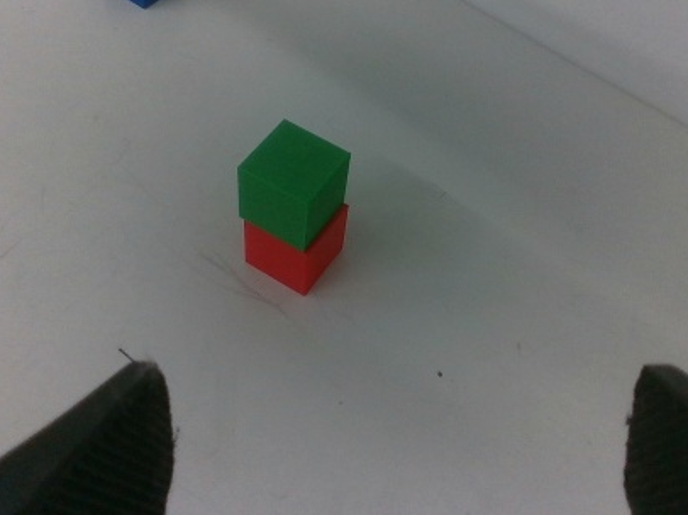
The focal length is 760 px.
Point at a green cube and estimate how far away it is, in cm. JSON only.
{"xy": [295, 170], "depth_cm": 45.3}
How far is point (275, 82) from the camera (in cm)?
64.2
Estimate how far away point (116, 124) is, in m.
0.590
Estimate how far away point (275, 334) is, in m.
0.497
